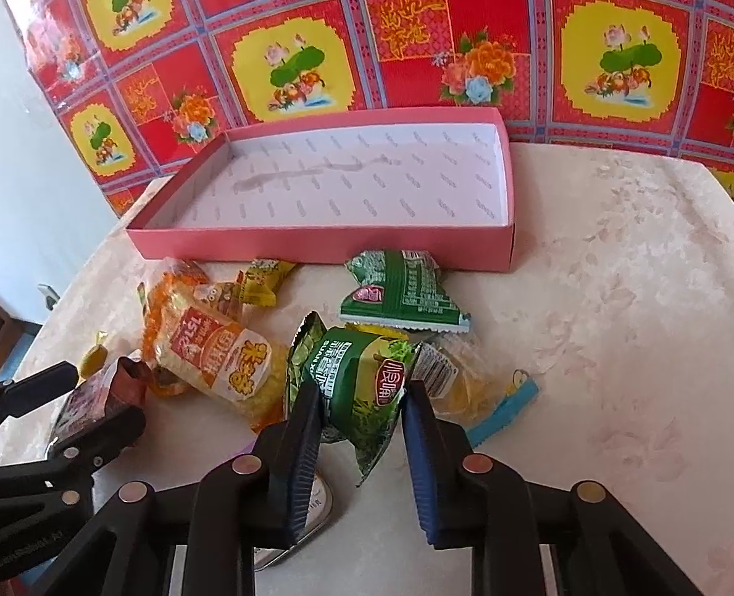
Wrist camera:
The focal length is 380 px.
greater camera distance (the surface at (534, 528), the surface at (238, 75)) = surface at (238, 75)
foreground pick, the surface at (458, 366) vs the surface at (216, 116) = surface at (458, 366)
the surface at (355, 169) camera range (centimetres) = 29.9
